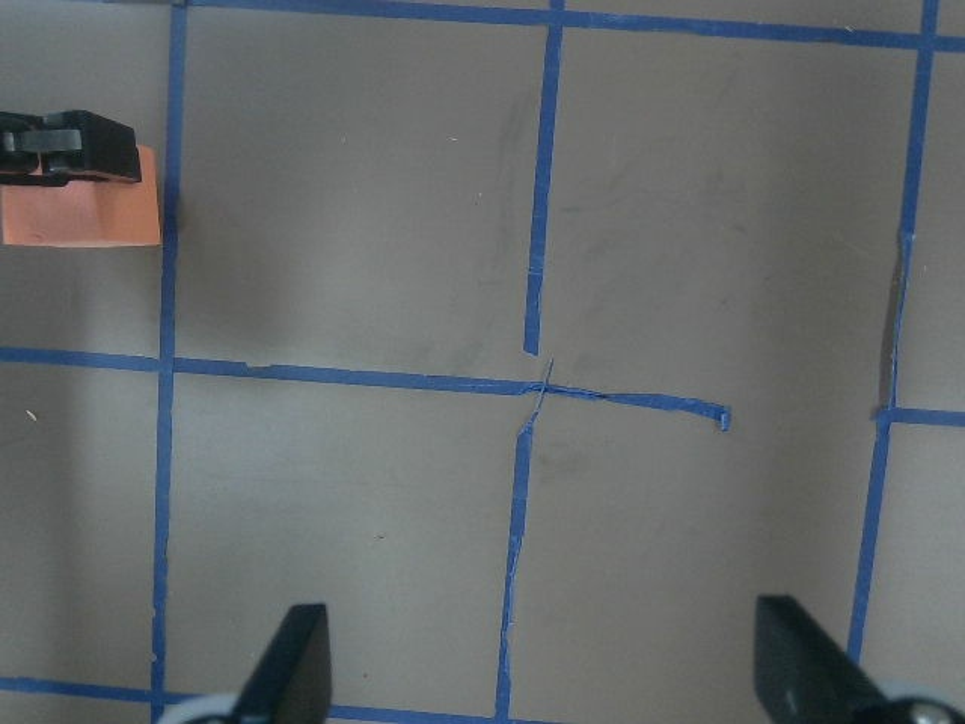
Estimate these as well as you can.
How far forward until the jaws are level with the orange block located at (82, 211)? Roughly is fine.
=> Close to 10 inches.
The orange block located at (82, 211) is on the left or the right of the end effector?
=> Easy: left.
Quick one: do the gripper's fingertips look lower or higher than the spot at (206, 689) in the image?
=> The gripper's fingertips are higher in the image.
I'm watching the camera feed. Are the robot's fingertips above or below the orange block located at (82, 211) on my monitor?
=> In the image, the robot's fingertips are below the orange block located at (82, 211).
